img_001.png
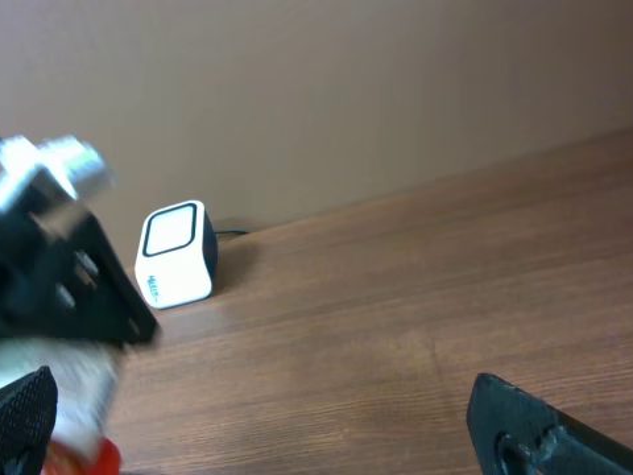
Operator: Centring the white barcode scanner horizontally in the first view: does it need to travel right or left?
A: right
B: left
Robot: A
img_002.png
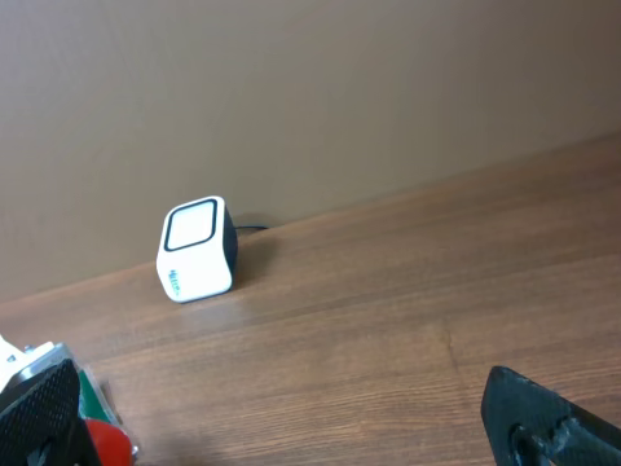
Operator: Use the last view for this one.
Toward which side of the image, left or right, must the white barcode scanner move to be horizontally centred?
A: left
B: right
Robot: B
